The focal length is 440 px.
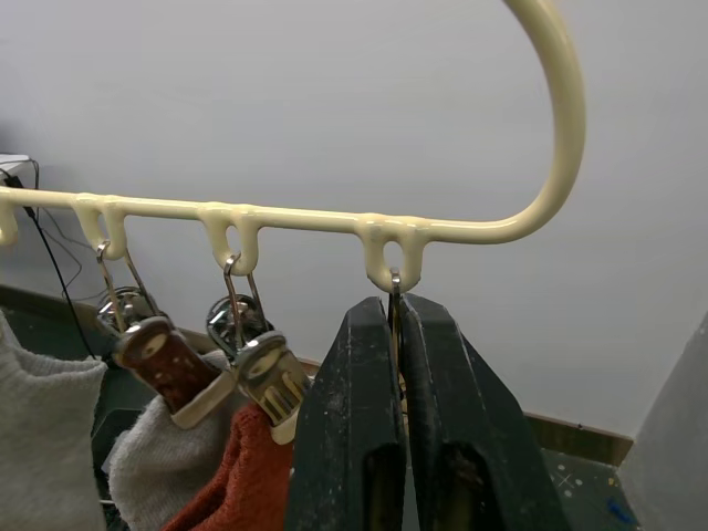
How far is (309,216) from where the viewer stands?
0.116 metres

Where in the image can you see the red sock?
(238, 478)

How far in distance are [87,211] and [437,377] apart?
0.412ft

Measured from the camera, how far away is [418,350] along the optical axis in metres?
0.078

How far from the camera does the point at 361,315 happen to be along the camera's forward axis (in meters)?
0.084

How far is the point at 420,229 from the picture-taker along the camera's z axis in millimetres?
105

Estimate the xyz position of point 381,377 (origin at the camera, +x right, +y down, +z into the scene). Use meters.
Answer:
(0.004, 0.018, 0.068)

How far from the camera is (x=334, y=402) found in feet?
0.218

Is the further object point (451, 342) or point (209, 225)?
point (209, 225)

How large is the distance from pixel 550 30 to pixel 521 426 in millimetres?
66

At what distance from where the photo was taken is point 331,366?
7.4cm

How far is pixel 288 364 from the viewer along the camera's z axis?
0.123 m

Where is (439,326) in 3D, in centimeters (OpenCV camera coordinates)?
(1.6, 1.2, 8.1)

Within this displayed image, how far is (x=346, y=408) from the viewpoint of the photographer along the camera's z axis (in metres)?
0.064
